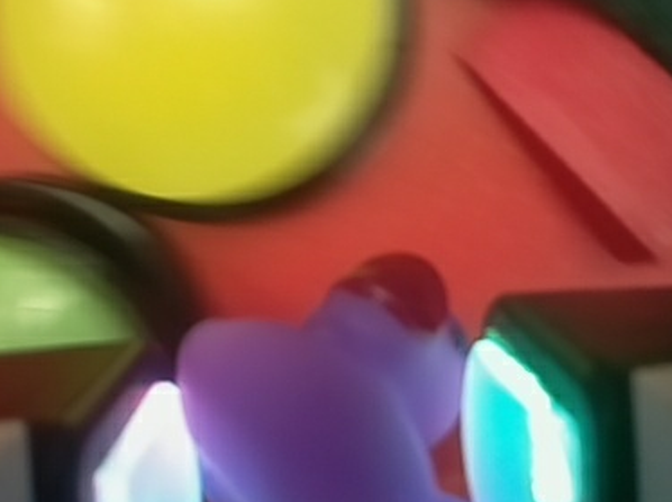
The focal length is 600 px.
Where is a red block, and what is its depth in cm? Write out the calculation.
Pixel: (649, 164)
Edges: (551, 174), (658, 67)
Apparent size = sqrt((658 - 551)^2 + (174 - 67)^2) = 151 px
Actual size ≈ 3.1 cm
Depth = focal length * actual size / apparent size = 600 * 3.1 / 151 = 12.3 cm
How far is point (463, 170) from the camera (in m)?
0.137
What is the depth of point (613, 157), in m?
0.120
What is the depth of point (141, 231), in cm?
12.9
